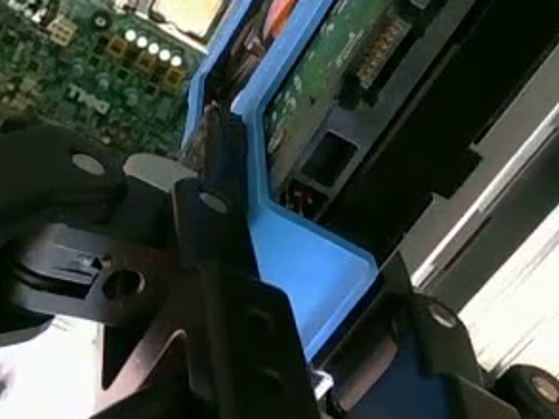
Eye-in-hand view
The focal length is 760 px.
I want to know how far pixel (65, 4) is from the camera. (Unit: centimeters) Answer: Around 42.4 cm.
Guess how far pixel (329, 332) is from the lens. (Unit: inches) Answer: About 5.4 in from the camera.
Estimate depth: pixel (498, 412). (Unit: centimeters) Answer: Somewhere near 10.0 cm.
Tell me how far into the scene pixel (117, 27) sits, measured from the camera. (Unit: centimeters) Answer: Close to 43.1 cm.
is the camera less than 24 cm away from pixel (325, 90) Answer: Yes.
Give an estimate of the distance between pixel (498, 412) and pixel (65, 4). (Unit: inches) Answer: ~15.1 in
